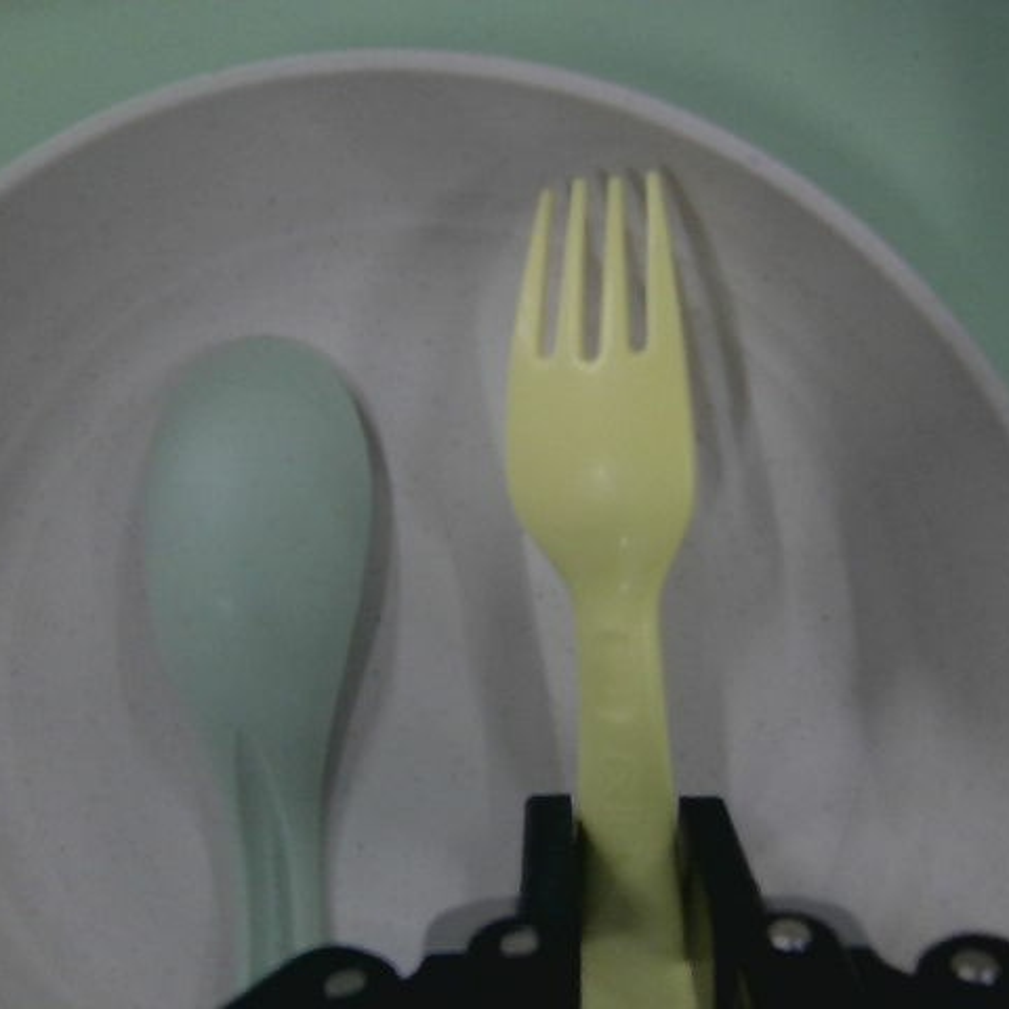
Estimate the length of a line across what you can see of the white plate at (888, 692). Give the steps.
Real size ≈ 13.1 cm
Edges: (442, 56), (493, 895)
Size in the image = √((493 − 442)² + (895 − 56)²) = 841 px
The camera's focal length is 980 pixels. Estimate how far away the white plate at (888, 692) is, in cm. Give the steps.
Distance from the camera = focal length × real size ÷ size in the image = 980 × 13.1 ÷ 841 = 15.3 cm
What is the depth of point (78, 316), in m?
0.14
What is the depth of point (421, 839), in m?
0.17
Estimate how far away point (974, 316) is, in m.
0.15
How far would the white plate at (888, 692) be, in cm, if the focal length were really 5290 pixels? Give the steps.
Distance from the camera = focal length × real size ÷ size in the image = 5290 × 13.1 ÷ 841 = 82.4 cm
